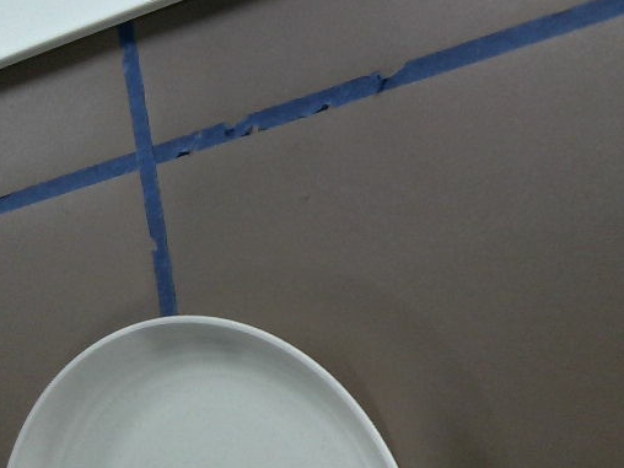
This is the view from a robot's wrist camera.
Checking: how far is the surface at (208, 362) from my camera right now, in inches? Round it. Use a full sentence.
The surface at (208, 362) appears at a camera distance of 10 inches.
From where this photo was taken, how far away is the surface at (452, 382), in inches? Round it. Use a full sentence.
The distance from the camera to the surface at (452, 382) is 9 inches.
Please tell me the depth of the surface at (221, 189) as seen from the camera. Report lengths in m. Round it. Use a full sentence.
The range from the camera to the surface at (221, 189) is 0.28 meters.
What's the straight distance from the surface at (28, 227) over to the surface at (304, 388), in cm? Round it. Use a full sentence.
The estimated distance from the surface at (304, 388) to the surface at (28, 227) is 18 centimeters.
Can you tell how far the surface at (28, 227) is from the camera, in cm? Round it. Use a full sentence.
From the viewpoint of this photo, the surface at (28, 227) is 32 centimeters away.
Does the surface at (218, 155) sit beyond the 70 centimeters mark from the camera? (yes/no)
No.
